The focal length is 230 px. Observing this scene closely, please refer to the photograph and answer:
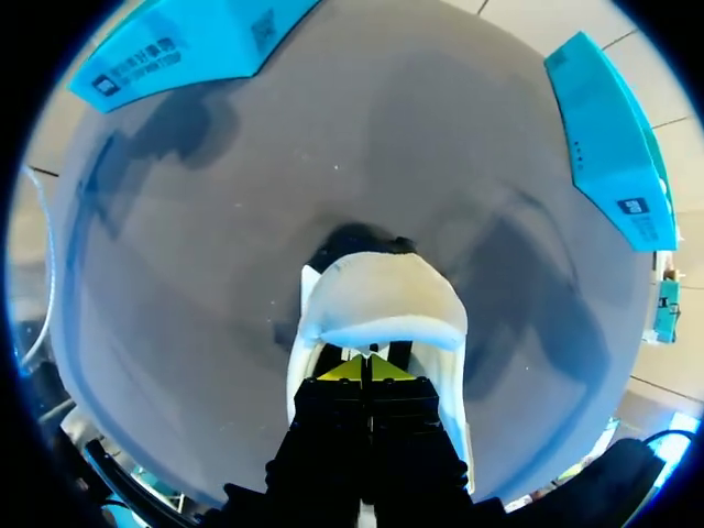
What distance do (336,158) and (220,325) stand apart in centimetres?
16.7

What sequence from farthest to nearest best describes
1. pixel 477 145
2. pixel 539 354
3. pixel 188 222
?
pixel 539 354 → pixel 477 145 → pixel 188 222

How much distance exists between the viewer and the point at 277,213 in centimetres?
16.6

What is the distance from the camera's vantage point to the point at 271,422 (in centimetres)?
17.1

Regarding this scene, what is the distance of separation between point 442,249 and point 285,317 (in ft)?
0.451

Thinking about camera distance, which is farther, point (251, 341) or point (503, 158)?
point (503, 158)

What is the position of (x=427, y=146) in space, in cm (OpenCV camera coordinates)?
(5.2, -10.9, 17.8)

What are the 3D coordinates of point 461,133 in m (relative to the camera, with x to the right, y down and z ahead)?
(0.090, -0.132, 0.182)

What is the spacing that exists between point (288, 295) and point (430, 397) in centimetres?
13.3

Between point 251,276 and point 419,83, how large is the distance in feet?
0.800

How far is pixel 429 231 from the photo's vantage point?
181 mm

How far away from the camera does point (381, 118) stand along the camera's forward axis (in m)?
0.172

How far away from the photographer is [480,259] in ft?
0.618

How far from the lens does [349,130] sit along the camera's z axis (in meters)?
0.170

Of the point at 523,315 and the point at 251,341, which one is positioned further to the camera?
the point at 523,315

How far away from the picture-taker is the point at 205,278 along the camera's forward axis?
0.160m

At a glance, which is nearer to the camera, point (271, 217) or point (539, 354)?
point (271, 217)

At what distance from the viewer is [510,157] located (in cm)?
19.1

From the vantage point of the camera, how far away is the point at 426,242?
0.595 feet

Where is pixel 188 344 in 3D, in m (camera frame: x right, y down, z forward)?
(-0.165, 0.068, 0.158)

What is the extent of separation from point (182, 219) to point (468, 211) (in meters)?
0.255

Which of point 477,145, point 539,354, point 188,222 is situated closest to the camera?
point 188,222

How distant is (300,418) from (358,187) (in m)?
0.159
